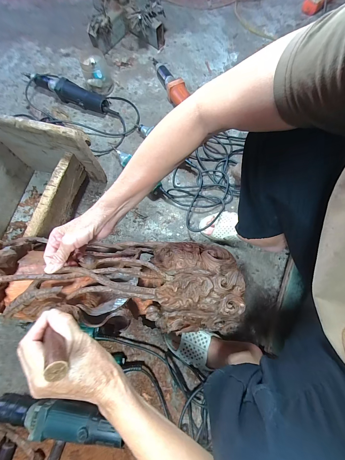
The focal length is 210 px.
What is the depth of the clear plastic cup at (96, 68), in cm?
78.7
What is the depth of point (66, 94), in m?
0.78
